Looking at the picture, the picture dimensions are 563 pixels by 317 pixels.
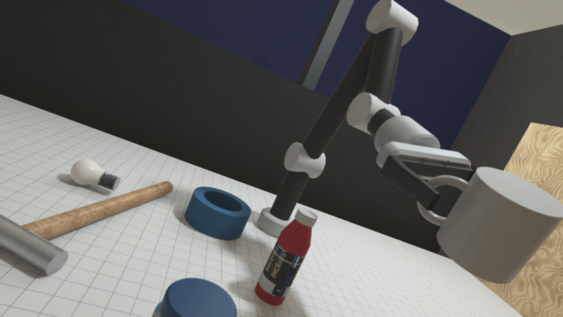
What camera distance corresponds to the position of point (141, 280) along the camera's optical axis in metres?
0.402

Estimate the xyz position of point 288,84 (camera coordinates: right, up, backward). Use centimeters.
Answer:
(2.0, 22.0, -100.5)

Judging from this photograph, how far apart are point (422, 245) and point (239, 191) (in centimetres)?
76.1

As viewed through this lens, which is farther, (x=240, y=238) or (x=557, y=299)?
(x=557, y=299)

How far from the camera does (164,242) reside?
0.500 m

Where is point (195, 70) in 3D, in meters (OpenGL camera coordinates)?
(-0.242, 0.250, -0.951)

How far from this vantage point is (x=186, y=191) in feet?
2.358

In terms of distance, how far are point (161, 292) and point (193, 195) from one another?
0.223 metres

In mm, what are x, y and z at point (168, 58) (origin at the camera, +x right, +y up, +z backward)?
(-312, 276, -932)

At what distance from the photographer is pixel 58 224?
15.69 inches

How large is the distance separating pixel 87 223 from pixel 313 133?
406 mm

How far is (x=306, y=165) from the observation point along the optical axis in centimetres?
66.8

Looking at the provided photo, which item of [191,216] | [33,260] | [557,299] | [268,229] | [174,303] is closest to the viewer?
[174,303]

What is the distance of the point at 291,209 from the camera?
2.294 ft

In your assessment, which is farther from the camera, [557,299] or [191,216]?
[557,299]

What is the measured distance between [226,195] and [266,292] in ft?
0.790

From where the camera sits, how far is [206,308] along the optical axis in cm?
24.4

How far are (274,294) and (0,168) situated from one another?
0.443m

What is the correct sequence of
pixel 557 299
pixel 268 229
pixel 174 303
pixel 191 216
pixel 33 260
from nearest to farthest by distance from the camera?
pixel 174 303 < pixel 33 260 < pixel 191 216 < pixel 268 229 < pixel 557 299

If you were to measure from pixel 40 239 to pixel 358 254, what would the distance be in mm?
643

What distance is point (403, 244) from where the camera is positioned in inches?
41.60

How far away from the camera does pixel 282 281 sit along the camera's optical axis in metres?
0.458
